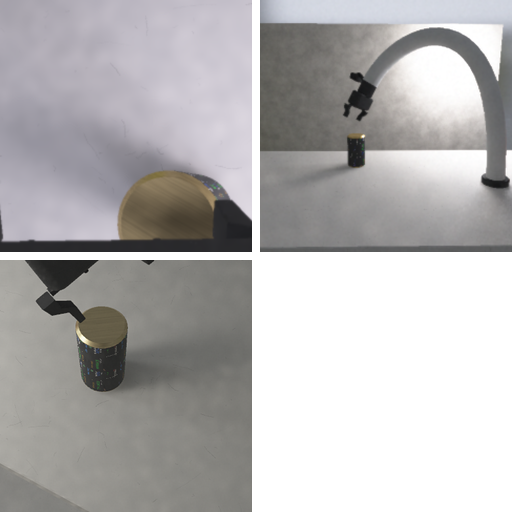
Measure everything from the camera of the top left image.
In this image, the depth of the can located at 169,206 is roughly 19.7 centimeters.
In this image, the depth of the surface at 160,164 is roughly 32.7 centimeters.
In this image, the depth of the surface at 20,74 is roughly 40.3 centimeters.
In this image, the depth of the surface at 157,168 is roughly 32.8 centimeters.
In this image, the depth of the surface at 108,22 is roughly 37.3 centimeters.
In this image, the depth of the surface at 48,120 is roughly 37.9 centimeters.
